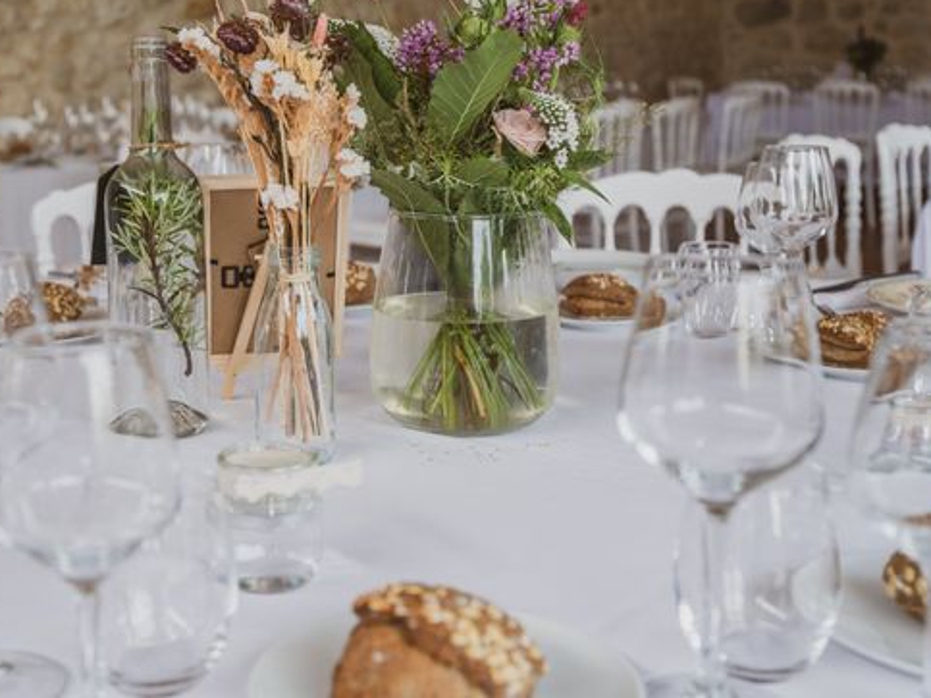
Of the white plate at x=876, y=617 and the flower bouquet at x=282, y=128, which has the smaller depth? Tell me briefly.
The white plate.
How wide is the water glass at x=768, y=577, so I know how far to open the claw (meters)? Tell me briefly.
0.1 meters wide.
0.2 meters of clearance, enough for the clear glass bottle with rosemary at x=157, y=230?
yes
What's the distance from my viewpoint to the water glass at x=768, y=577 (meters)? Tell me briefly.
The water glass at x=768, y=577 sits about 1.2 meters away.
